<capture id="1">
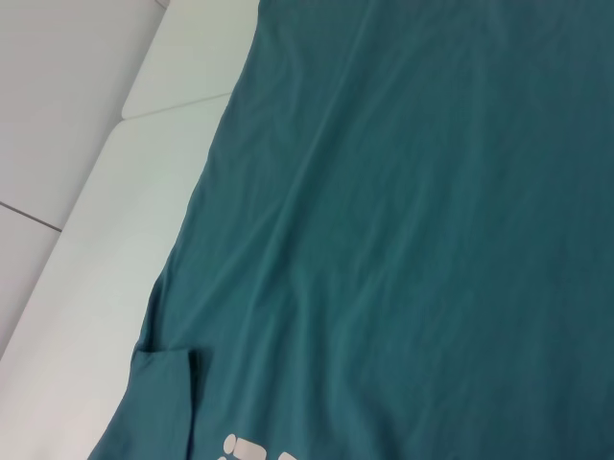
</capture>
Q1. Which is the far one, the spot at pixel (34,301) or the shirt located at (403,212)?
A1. The spot at pixel (34,301).

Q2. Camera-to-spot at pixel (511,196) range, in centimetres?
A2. 33.5 cm.

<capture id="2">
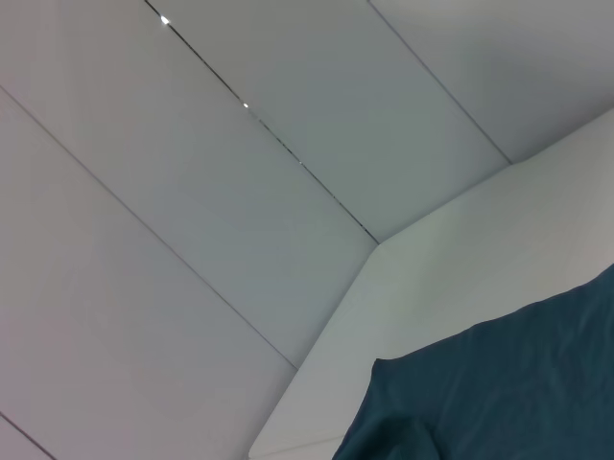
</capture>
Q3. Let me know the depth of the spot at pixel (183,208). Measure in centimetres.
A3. 116.2 cm.

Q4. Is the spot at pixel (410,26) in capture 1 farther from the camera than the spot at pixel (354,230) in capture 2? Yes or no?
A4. No.

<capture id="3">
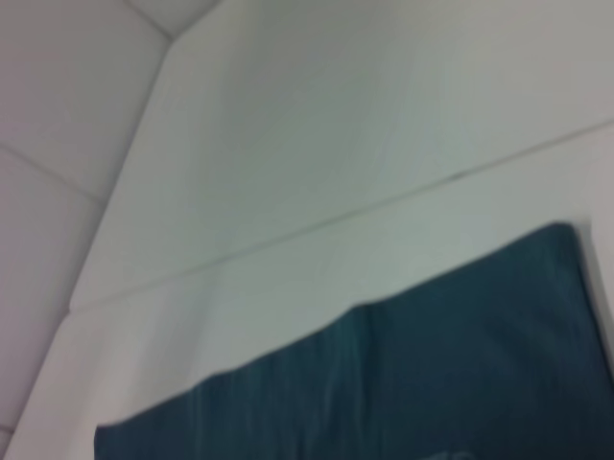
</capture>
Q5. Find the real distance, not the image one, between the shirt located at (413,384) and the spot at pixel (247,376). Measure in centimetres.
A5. 17.5 cm.

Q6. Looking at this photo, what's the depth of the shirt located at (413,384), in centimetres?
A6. 37.2 cm.

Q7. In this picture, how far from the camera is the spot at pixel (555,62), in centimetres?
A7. 42.3 cm.

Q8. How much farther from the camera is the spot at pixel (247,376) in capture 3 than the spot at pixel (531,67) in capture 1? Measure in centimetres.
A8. 12.8 cm.

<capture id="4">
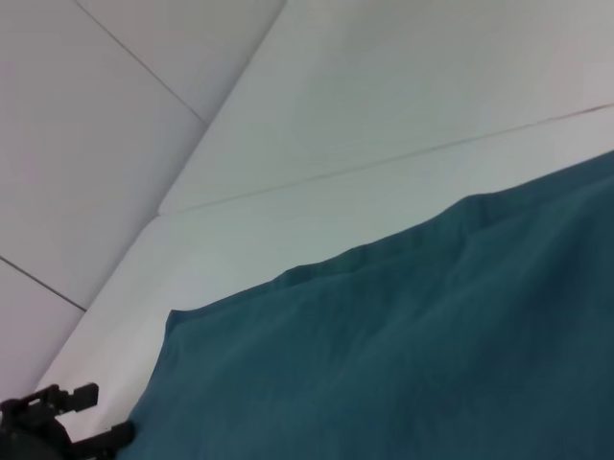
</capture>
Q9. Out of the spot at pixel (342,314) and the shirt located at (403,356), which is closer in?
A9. The shirt located at (403,356).

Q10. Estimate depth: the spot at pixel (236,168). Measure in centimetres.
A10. 82.2 cm.

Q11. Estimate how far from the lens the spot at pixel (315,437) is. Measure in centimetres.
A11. 39.1 cm.

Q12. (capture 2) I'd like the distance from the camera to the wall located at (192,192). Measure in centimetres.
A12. 118.8 cm.

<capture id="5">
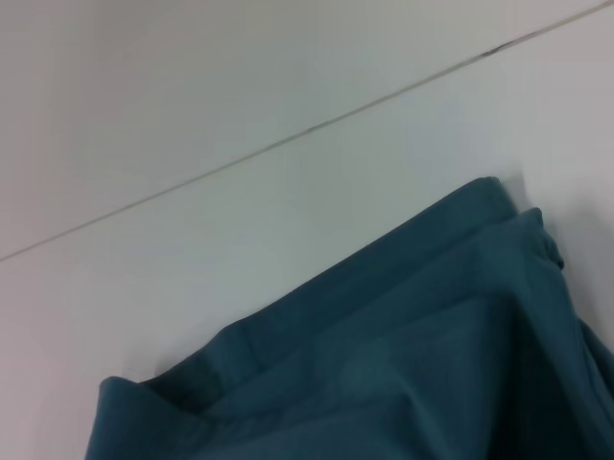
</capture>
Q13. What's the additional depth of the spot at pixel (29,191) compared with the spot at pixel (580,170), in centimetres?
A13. 32.3 cm.

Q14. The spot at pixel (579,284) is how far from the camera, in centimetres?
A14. 22.7 cm.

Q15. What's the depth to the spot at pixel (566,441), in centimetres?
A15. 20.6 cm.

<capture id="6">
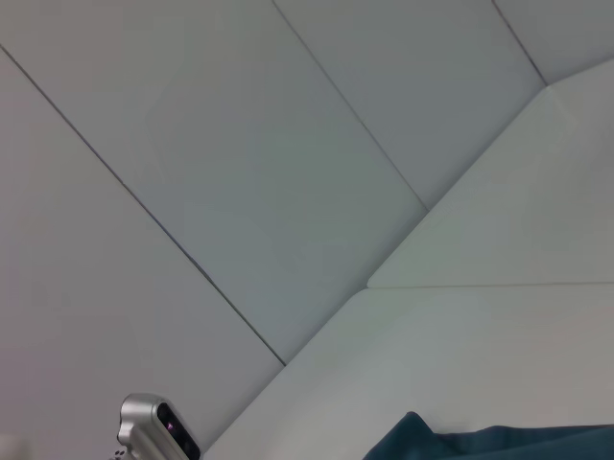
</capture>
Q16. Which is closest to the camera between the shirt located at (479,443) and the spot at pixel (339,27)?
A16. The shirt located at (479,443).

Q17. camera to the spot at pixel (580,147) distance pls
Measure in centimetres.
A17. 83.2 cm.

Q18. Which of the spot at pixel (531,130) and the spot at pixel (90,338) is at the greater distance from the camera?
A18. The spot at pixel (531,130).

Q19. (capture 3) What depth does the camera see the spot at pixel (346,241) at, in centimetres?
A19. 49.6 cm.

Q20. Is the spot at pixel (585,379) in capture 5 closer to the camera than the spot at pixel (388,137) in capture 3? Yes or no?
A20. Yes.

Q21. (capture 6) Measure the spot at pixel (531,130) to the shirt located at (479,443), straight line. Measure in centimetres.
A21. 71.3 cm.

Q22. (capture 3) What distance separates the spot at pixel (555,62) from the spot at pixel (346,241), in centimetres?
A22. 20.8 cm.

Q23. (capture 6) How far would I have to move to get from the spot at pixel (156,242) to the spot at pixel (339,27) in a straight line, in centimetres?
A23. 51.1 cm.

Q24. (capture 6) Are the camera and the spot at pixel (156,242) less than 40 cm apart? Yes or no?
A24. No.

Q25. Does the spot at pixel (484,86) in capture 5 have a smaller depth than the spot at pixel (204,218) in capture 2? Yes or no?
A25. Yes.

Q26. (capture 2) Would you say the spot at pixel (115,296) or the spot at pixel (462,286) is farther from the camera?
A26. The spot at pixel (115,296).

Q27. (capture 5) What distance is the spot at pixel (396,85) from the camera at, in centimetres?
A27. 32.4 cm.

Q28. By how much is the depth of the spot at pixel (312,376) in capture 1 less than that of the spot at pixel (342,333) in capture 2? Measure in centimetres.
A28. 69.9 cm.

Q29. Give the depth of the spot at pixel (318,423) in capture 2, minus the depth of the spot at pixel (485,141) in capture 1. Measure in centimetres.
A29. 48.7 cm.

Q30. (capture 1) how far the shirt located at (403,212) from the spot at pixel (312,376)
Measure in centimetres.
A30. 12.3 cm.

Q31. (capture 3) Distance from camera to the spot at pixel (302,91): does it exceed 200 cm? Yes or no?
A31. No.

